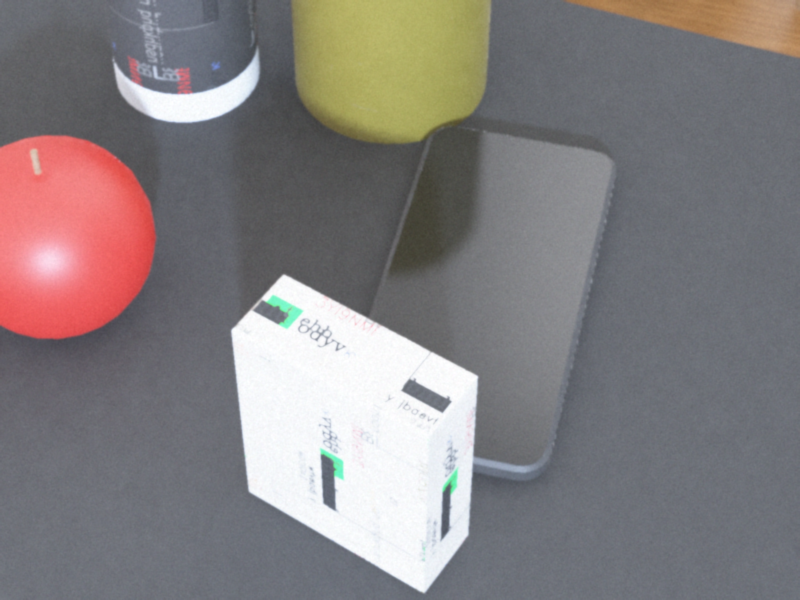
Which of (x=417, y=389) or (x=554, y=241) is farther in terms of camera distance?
(x=554, y=241)

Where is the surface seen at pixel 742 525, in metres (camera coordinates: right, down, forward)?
(0.117, 0.077, 0.618)

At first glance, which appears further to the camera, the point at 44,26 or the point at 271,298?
the point at 44,26

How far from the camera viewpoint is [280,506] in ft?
2.031

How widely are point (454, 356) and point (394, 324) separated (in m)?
0.026

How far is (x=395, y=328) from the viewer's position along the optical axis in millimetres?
662

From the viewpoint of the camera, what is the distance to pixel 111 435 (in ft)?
2.103

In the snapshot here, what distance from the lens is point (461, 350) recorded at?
65.5 centimetres

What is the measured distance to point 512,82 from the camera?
29.73 inches

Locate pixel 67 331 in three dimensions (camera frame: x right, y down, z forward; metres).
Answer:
(-0.118, 0.011, 0.643)

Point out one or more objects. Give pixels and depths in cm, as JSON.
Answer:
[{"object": "box", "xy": [356, 430], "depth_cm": 55.3}]

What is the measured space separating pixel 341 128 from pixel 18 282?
0.166 metres

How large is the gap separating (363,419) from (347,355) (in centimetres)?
2.0

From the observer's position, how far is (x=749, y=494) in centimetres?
62.6

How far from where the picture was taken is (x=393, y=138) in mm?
730

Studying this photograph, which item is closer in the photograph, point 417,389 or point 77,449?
point 417,389

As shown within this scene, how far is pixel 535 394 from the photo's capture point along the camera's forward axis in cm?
64.3

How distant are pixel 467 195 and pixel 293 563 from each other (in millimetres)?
172
